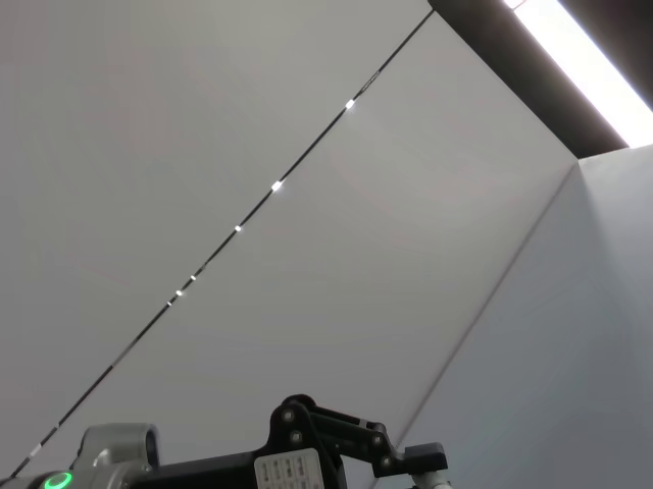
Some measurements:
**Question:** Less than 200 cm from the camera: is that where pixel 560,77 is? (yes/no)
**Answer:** No

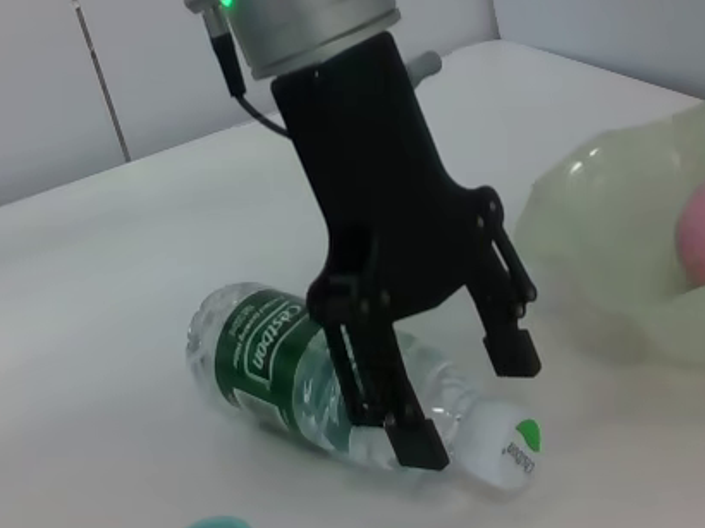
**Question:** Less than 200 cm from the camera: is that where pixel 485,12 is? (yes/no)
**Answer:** Yes

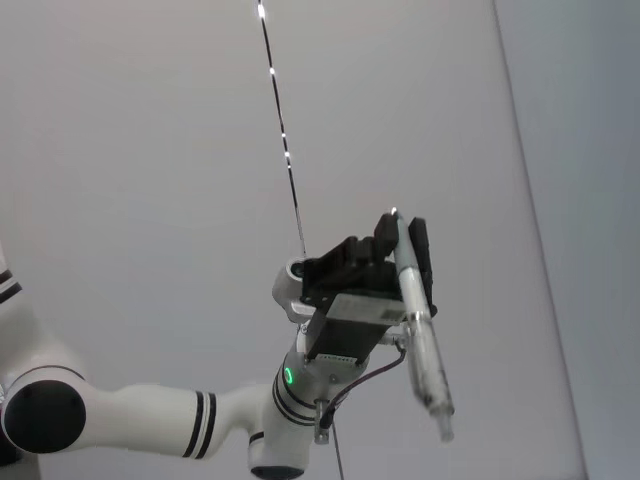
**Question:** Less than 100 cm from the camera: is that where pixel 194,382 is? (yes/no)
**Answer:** Yes

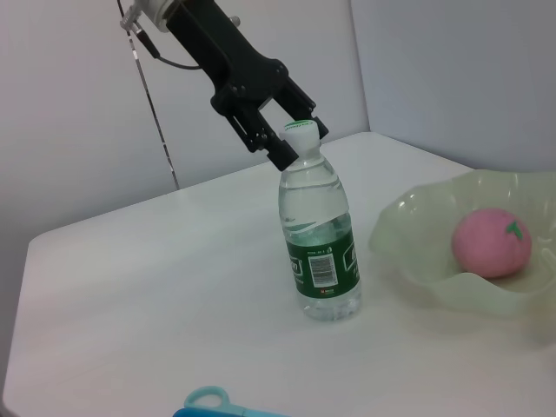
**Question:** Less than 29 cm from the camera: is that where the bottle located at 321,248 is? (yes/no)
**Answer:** No

